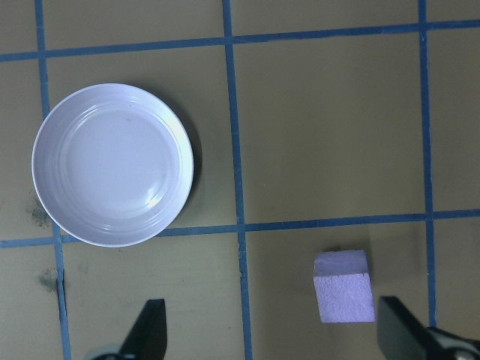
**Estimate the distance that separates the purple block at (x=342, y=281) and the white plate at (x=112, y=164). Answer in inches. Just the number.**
12.3

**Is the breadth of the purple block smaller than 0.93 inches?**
no

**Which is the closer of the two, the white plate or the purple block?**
purple block

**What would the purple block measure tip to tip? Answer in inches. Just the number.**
3.3

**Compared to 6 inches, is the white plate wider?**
yes

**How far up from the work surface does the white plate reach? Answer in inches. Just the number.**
0.9

